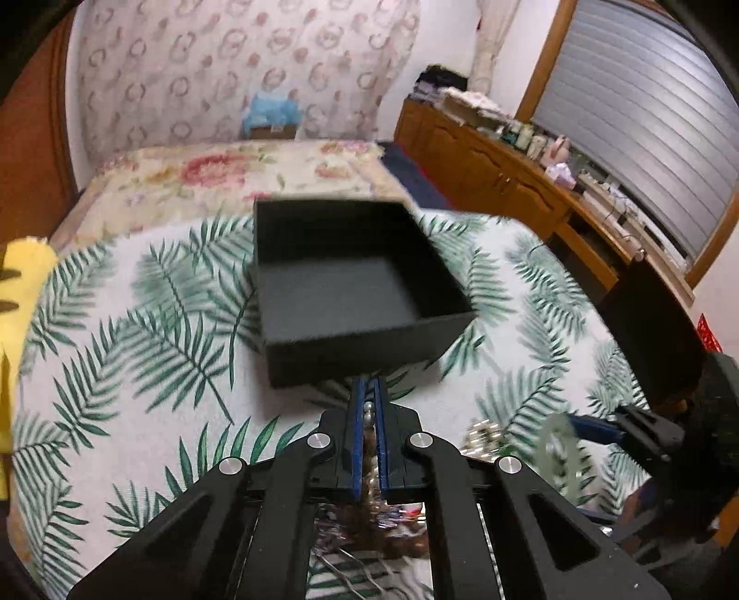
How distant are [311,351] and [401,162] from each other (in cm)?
129.1

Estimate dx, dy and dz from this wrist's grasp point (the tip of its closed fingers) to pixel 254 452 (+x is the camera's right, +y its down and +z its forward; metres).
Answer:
(-0.065, 0.045, 0.009)

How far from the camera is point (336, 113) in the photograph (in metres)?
1.650

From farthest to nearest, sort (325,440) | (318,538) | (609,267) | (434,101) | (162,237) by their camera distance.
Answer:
(434,101) > (609,267) > (162,237) > (318,538) > (325,440)

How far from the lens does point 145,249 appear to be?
20.4 cm

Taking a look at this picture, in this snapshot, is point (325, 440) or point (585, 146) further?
point (585, 146)

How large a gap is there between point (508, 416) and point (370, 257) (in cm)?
18.4

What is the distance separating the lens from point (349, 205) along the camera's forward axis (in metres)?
0.219

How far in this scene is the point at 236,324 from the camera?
18.7 centimetres

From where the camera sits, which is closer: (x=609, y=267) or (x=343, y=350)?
(x=343, y=350)

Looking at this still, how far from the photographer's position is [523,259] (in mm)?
347

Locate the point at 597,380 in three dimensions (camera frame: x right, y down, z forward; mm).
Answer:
(266, 77, 245)

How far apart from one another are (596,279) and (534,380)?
135.0 cm

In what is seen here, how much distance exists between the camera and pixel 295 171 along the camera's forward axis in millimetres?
943

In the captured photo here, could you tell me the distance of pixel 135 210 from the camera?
23.97 inches

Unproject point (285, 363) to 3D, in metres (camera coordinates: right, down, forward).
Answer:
(-0.043, 0.026, 0.142)

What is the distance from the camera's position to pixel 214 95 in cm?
119.6

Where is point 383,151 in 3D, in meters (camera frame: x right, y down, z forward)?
(0.072, -0.806, 1.245)

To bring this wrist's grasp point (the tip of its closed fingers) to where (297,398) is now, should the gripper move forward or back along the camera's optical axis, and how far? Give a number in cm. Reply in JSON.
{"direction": "forward", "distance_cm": 3.7}

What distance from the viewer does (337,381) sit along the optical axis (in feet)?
0.598

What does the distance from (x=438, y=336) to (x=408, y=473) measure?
0.115m

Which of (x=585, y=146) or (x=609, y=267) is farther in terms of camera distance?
(x=585, y=146)

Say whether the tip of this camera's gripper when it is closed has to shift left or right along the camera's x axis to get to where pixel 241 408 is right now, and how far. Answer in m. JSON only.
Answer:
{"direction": "left", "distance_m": 0.077}

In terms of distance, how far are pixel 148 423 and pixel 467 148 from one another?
5.925ft

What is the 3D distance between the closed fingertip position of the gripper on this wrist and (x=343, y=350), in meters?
0.028

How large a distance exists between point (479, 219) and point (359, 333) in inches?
12.83

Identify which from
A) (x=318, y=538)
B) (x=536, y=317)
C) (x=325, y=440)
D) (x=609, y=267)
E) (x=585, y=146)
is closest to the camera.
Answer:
(x=325, y=440)
